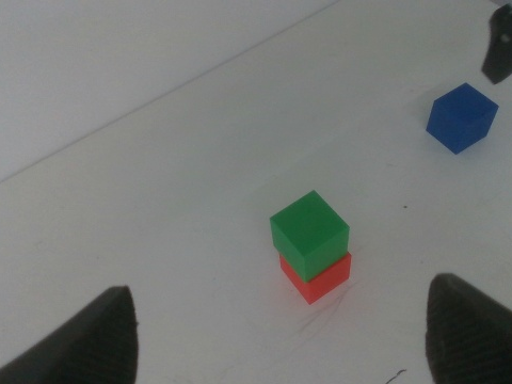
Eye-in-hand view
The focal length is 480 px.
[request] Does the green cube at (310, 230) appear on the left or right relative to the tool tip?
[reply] right
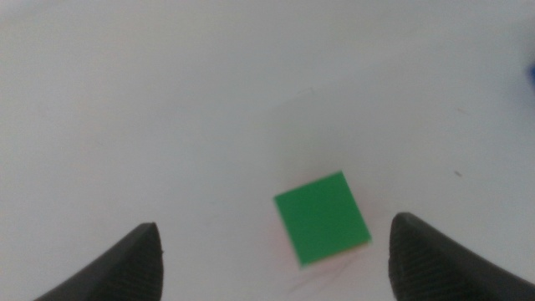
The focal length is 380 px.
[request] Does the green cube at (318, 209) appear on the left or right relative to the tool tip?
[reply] right
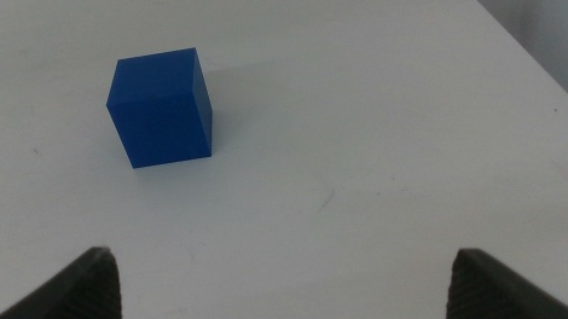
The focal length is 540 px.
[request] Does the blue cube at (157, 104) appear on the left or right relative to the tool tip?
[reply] left
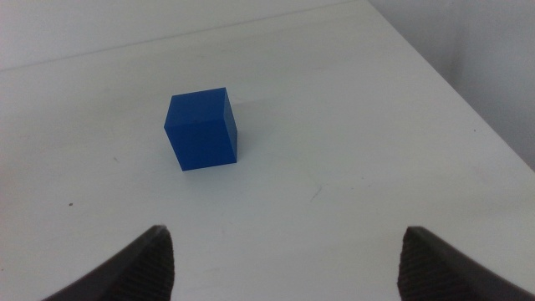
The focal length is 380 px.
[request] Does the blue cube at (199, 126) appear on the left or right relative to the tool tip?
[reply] left
